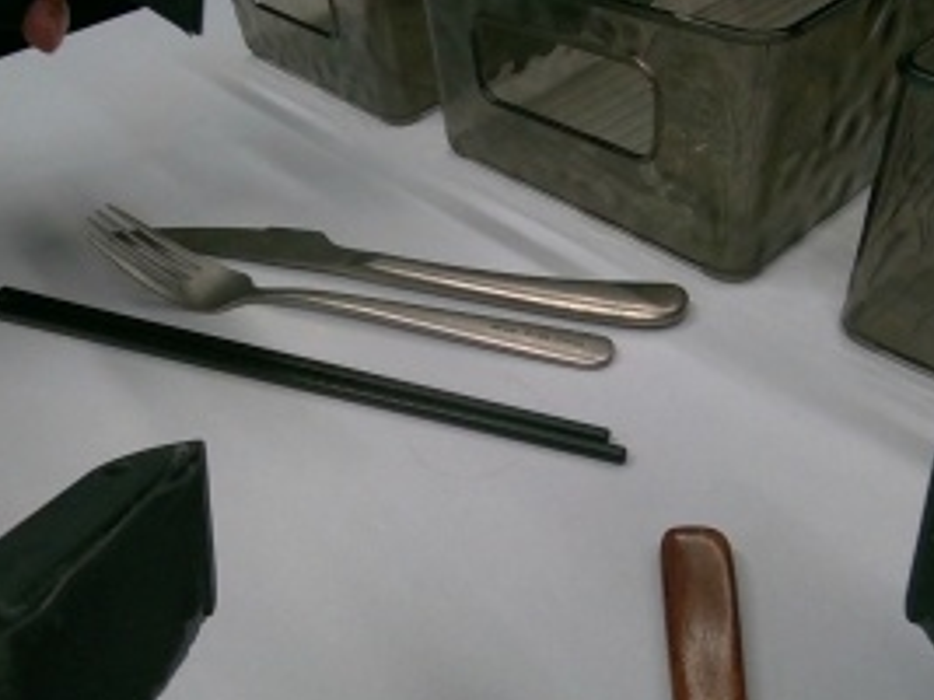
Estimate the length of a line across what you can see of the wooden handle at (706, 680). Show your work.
Actual span ≈ 1.4 cm
Endpoints: (672, 685), (741, 677)
Span in the image = sqrt((741 - 672)^2 + (685 - 677)^2) = 69 px
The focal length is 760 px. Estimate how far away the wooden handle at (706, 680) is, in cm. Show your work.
Distance from the camera = focal length * actual span / span in the image = 760 * 1.4 / 69 = 15.4 cm
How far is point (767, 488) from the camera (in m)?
0.185
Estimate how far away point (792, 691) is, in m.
0.152
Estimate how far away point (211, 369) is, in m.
0.246
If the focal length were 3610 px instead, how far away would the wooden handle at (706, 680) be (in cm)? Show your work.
Distance from the camera = focal length * actual span / span in the image = 3610 * 1.4 / 69 = 73.2 cm
